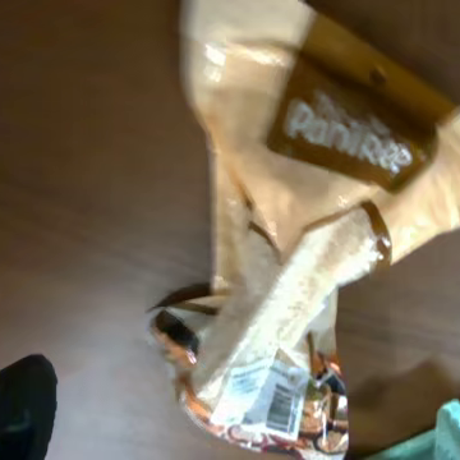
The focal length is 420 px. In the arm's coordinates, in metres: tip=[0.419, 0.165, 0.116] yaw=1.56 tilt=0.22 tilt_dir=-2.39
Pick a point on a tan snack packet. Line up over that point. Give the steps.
Tan snack packet: pixel (359, 168)
Spot straight below the gripper: (316, 253)
Offset right in the picture ≈ 0.016 m
Offset up in the picture ≈ 0.036 m
Picture right, in the arm's axes = (cos(yaw), sin(yaw)) = (cos(1.56), sin(1.56)) = (0.011, 1.000)
Picture up, in the arm's axes = (-sin(yaw), cos(yaw)) = (-1.000, 0.011)
Move = offset right × picture right + offset up × picture up = 0.016 × (0.011, 1.000) + 0.036 × (-1.000, 0.011) = (-0.036, 0.016) m
Goal = tip + move = (0.419, 0.165) + (-0.036, 0.016) = (0.383, 0.181) m
Length of the move = √((-0.036)² + 0.016²) = 0.039 m
Lined up already (within 0.02 m)? 0.039 ≥ 0.02, so no
